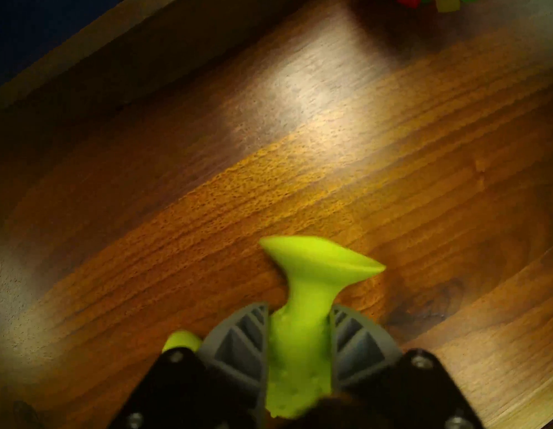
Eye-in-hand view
### What's the distance to the green stem near (302, 341) from the camera position?
115 mm

### What's the distance to point (184, 214) from the camera position?
139 mm

### What's the distance to point (93, 235) from the camera position?
145 mm

### What's the distance to point (233, 390) from the camera position?
67 mm

### What's the distance to point (266, 263) from the camera position?
136 mm

### What's the distance to point (412, 395) from the camera position?
59 mm

### What's the length of the vector from the green stem near (302, 341) to point (412, 395)?
62 mm

